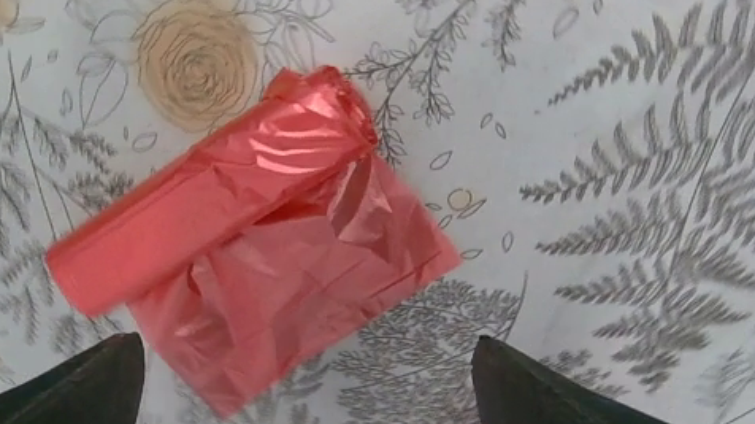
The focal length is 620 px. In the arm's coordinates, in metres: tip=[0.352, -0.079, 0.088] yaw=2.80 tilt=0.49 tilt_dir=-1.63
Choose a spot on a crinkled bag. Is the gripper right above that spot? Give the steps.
Crinkled bag: pixel (279, 234)
Going straight down, the gripper lands at: (339, 254)
Offset right in the picture ≈ -0.020 m
Offset up in the picture ≈ 0.006 m
Picture right, in the arm's axes = (cos(yaw), sin(yaw)) = (cos(2.80), sin(2.80)) = (-0.942, 0.335)
Picture up, in the arm's axes = (-sin(yaw), cos(yaw)) = (-0.335, -0.942)
Move = offset right * picture right + offset up * picture up = -0.020 * (-0.942, 0.335) + 0.006 * (-0.335, -0.942) = (0.017, -0.012) m
Goal = tip + move = (0.352, -0.079) + (0.017, -0.012) = (0.369, -0.091) m
Distance to move = sqrt(0.017^2 + (-0.012)^2) = 0.021 m
Lined up (within 0.02 m)? 0.021 >= 0.02, so no
